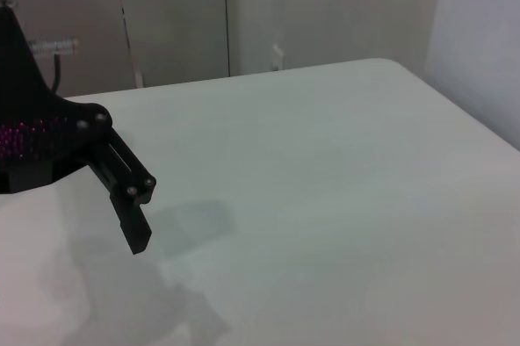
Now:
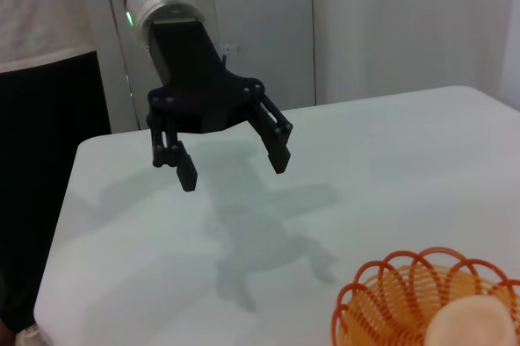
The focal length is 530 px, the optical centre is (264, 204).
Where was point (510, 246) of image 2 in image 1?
[438, 301]
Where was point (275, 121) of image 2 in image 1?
[129, 172]
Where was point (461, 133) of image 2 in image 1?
[382, 126]
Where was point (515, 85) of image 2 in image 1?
[441, 64]
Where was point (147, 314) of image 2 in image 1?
out of view
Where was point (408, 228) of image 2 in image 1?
[319, 274]
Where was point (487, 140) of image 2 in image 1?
[411, 138]
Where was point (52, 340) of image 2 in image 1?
out of view
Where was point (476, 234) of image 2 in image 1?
[398, 283]
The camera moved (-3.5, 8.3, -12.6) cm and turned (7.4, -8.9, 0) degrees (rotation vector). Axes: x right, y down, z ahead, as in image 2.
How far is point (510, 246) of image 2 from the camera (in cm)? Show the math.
Match in image 1: (438, 301)
Lens distortion: small
Without the rotation = (438, 301) rotated by (-7.4, 8.9, 0) degrees = (543, 383)
Disparity in y = 383 − 246 = 137 px
Pixels from centre = 383 − 204 = 179 px
Depth = (focal length × move down − pixels from centre × move ahead) / disparity = (530 × 8.3 − 179 × (-12.6)) / 137 = (4399 − (-2255.4)) / 137 = 6654.4 / 137 = 48.6 cm
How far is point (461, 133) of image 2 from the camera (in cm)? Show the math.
Match in image 1: (382, 126)
Lens distortion: small
Without the rotation = (382, 126) rotated by (-7.4, 8.9, 0) degrees = (471, 193)
Disparity in y = 193 − 133 = 60 px
Pixels from centre = 193 − 204 = -11 px
Depth = (focal length × move down − pixels from centre × move ahead) / disparity = (530 × 8.3 − (-11) × (-12.6)) / 60 = (4399 − 138.6) / 60 = 4260.4 / 60 = 71.0 cm
